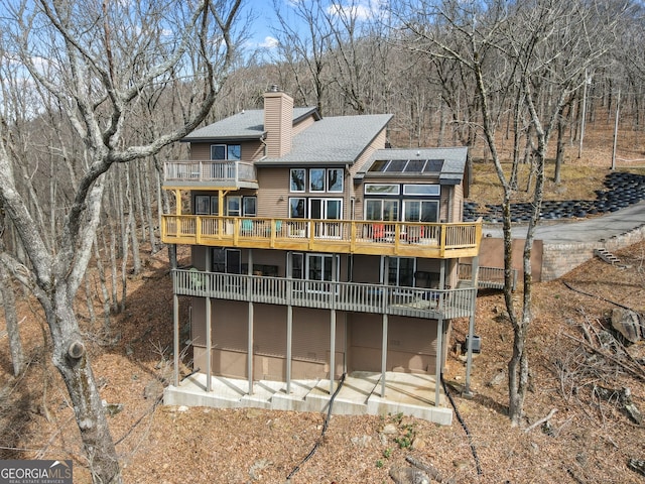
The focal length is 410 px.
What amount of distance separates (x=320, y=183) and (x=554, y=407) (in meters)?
11.1

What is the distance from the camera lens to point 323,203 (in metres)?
16.4

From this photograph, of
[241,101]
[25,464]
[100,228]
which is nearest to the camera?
[25,464]

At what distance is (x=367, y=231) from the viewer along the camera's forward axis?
14.7 m

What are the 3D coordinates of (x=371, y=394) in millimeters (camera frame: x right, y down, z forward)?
(1748, 5460, 14789)

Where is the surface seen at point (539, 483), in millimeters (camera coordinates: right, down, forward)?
(5506, 6119, 10484)

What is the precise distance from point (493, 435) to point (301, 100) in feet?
103

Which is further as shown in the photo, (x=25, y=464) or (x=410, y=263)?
(x=410, y=263)

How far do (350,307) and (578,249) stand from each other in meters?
12.2

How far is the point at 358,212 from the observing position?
53.9ft

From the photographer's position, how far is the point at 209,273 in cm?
1631

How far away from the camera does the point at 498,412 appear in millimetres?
13391

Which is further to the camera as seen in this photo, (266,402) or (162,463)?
(266,402)

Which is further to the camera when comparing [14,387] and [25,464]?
[14,387]

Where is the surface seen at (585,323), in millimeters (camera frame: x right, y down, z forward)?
(9850, 3044, 15516)

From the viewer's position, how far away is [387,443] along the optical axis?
12.6 metres

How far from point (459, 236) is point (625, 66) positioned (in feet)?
135

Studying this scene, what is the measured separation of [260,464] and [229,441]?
180cm

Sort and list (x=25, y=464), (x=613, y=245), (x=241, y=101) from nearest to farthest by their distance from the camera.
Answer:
(x=25, y=464)
(x=613, y=245)
(x=241, y=101)

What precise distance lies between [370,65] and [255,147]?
2336 cm

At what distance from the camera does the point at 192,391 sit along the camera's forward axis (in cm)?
1639

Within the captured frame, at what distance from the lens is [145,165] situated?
97.4ft

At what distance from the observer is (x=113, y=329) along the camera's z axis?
20922 millimetres
